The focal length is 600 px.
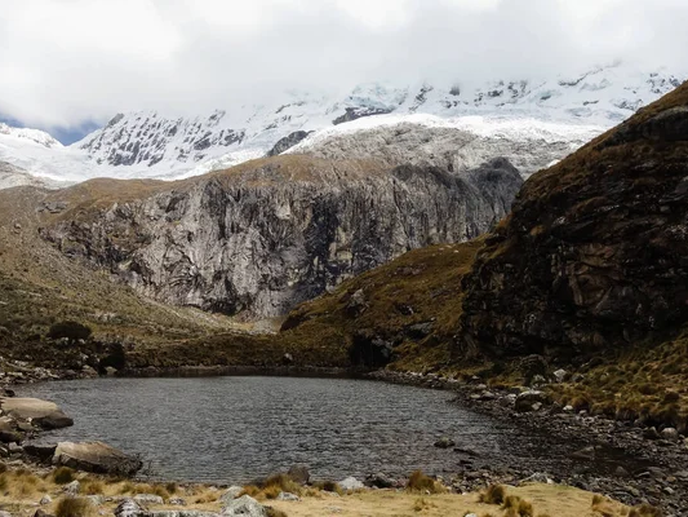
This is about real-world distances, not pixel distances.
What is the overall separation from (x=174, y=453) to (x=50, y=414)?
14.2 meters

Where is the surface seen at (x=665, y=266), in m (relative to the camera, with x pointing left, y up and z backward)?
(-34.71, -0.91, -65.21)

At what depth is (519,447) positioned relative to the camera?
4003 centimetres

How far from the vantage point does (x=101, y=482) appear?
25.1 metres

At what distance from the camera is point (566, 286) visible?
7642cm

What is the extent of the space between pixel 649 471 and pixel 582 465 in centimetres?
360

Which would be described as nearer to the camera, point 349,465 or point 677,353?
point 349,465

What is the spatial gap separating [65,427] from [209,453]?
49.2ft

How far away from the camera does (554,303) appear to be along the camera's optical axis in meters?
78.5

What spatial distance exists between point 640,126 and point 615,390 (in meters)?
42.1

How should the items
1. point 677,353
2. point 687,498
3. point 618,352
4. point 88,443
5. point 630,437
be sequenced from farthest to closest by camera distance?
1. point 618,352
2. point 677,353
3. point 630,437
4. point 88,443
5. point 687,498

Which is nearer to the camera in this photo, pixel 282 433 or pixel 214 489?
pixel 214 489

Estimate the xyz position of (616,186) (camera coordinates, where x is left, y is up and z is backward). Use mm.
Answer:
(-33752, 8880, -74688)

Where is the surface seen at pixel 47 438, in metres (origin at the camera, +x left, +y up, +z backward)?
(20.27, -12.30, -40.13)

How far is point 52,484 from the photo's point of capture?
24.1 metres

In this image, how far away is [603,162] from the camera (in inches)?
3136

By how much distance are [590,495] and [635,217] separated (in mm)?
52519

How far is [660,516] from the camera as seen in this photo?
22998mm

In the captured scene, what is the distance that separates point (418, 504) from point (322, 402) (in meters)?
44.2

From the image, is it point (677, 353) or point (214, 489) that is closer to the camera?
point (214, 489)

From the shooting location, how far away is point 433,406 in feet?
202

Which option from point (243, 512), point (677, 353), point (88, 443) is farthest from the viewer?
point (677, 353)
